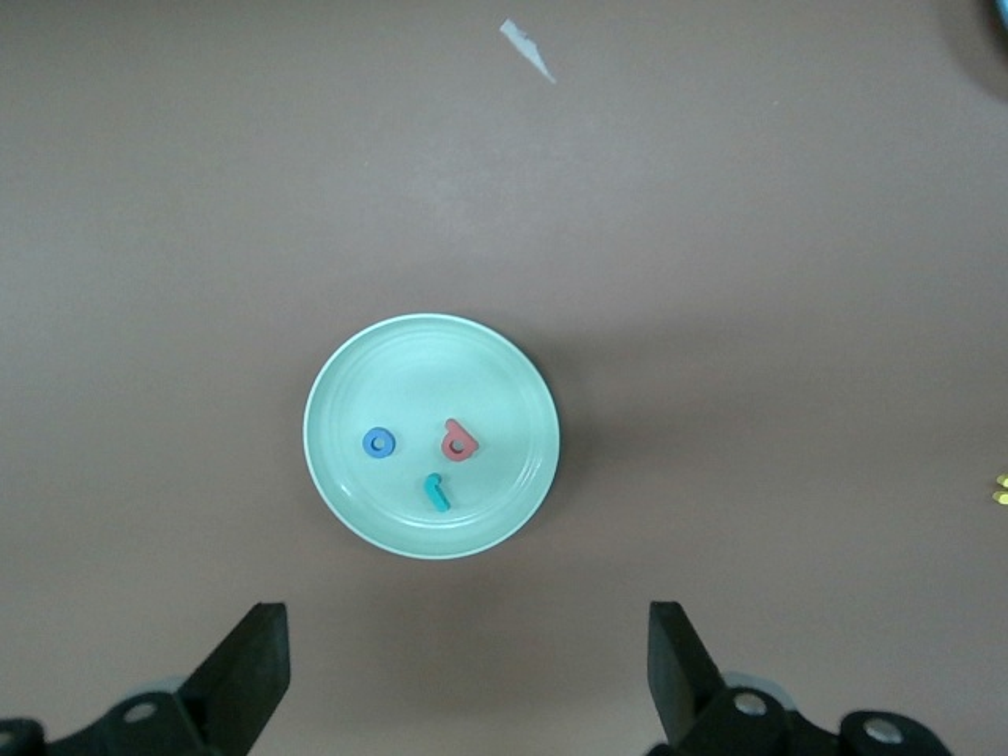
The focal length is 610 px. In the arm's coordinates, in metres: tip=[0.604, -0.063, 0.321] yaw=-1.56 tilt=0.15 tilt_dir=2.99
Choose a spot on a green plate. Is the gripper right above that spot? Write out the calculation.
Green plate: at (411, 374)
Spot straight below the gripper: (505, 367)
Offset right in the image ~ -0.073 m
Offset up in the image ~ -0.004 m
Image right, in the arm's axes = (cos(yaw), sin(yaw)) = (cos(-1.56), sin(-1.56)) = (0.011, -1.000)
Image up, in the arm's axes = (-sin(yaw), cos(yaw)) = (1.000, 0.011)
Move = offset right * image right + offset up * image up = -0.073 * (0.011, -1.000) + (-0.004) * (1.000, 0.011) = (-0.005, 0.073) m
Target = tip + move = (0.604, -0.063) + (-0.005, 0.073) = (0.599, 0.010) m
Distance to move = sqrt((-0.005)**2 + 0.073**2) = 0.073 m
Lined up (within 0.02 m)? 0.073 >= 0.02, so no
